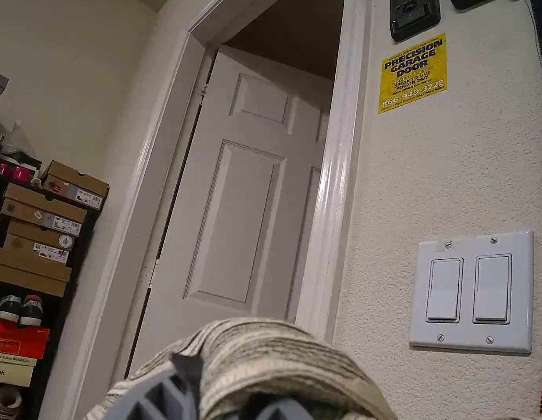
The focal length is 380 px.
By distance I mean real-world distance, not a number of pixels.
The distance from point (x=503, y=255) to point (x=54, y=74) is 1914 mm.
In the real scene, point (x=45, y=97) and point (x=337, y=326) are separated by 1712 mm, point to point.
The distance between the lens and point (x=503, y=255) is 364 mm.
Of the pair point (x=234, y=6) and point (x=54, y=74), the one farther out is point (x=54, y=74).
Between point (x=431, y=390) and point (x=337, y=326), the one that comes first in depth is point (x=431, y=390).
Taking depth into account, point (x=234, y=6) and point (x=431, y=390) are 1406 mm apart.
